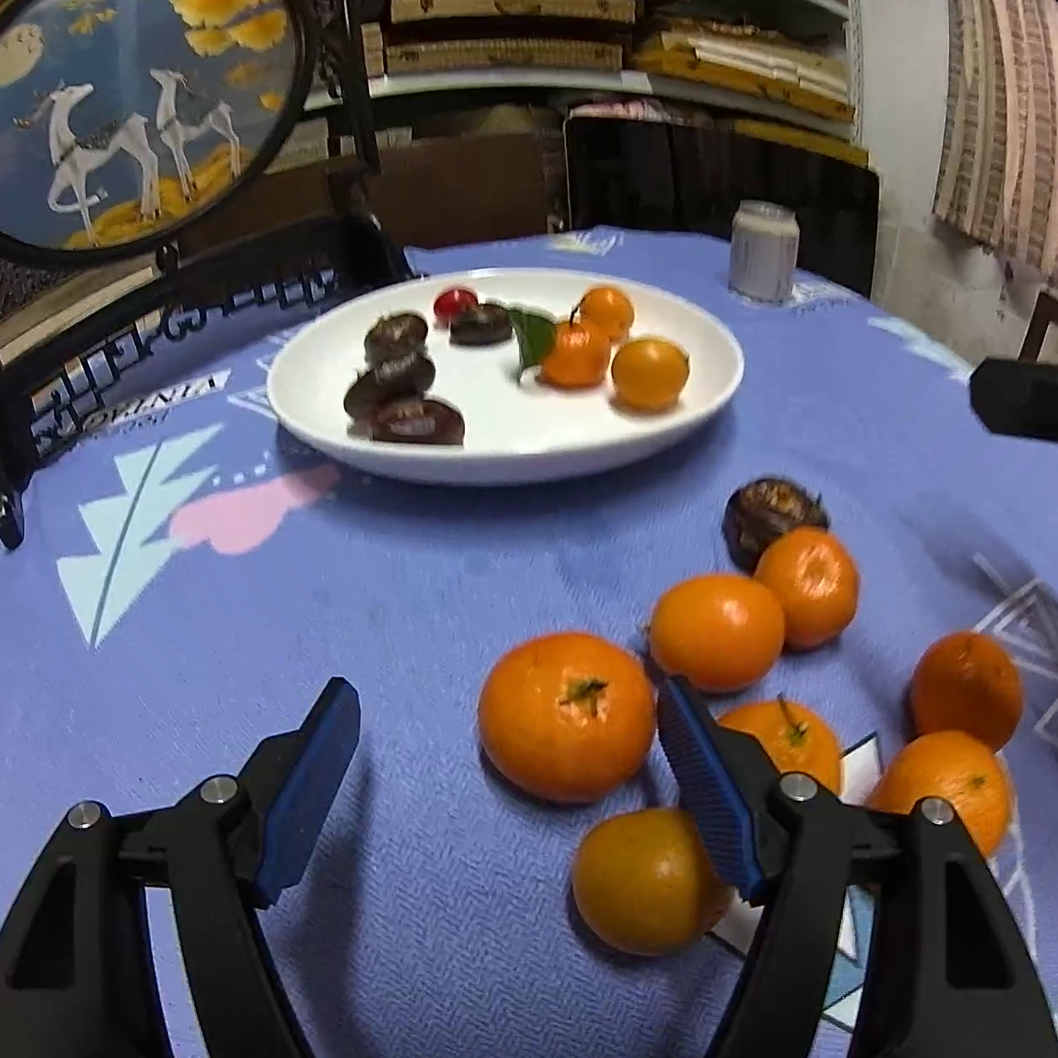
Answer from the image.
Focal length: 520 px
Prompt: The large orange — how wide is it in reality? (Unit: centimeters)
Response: Looks like 4.3 cm.

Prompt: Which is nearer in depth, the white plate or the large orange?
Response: The nearer one is the large orange.

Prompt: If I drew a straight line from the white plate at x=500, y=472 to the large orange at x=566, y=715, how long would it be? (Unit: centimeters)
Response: It comes to 10.0 cm.

